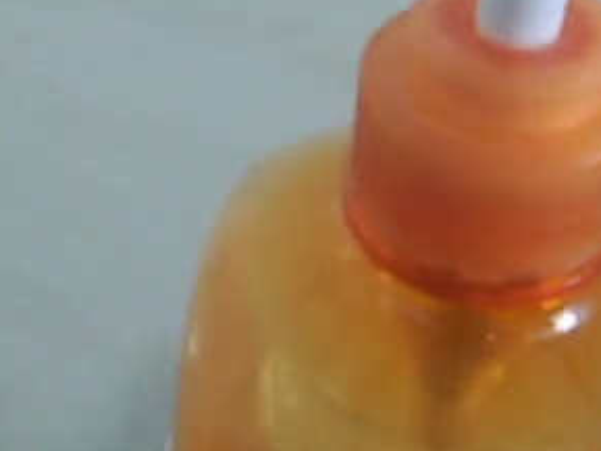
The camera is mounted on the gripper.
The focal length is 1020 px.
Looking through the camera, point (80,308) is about forty-two centimetres away.
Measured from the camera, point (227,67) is fifty-four centimetres away.
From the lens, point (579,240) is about forty-three centimetres away.
